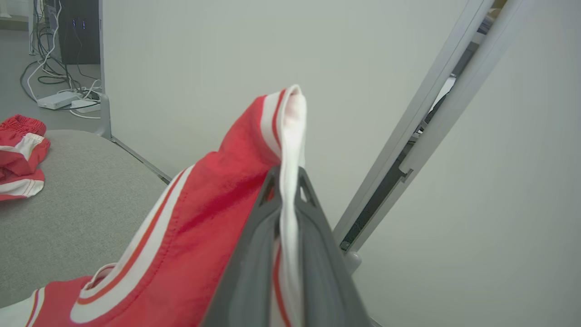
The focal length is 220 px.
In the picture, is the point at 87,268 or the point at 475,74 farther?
the point at 475,74

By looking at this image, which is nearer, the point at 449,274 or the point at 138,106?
the point at 449,274

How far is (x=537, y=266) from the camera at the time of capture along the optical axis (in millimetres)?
408

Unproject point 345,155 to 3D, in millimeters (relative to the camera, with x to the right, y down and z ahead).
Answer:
(126, -58, 520)

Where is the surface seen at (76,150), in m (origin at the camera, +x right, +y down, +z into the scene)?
(-0.421, -0.058, 0.419)

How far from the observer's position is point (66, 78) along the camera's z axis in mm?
1395

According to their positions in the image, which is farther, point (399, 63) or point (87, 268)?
point (399, 63)

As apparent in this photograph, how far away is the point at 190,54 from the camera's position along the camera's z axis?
646 mm

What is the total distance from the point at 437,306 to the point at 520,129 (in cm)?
43.5

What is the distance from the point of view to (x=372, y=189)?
51.8 cm

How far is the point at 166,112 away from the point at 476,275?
3.307ft

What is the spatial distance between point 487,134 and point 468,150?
0.038 metres

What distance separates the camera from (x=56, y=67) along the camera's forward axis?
1386 mm

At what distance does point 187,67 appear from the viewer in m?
0.670

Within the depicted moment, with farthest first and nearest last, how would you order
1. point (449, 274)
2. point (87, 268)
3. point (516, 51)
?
point (449, 274) > point (516, 51) > point (87, 268)

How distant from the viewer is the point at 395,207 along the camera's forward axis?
0.515 metres

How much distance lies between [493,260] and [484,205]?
12.7 centimetres

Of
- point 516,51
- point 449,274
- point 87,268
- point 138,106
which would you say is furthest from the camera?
point 138,106

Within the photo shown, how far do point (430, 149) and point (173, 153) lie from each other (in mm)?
821

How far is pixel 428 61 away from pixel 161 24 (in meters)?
0.745

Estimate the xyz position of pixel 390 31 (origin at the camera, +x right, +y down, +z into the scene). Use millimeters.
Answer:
(183, -274, 404)

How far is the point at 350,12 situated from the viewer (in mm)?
424

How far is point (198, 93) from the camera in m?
0.679
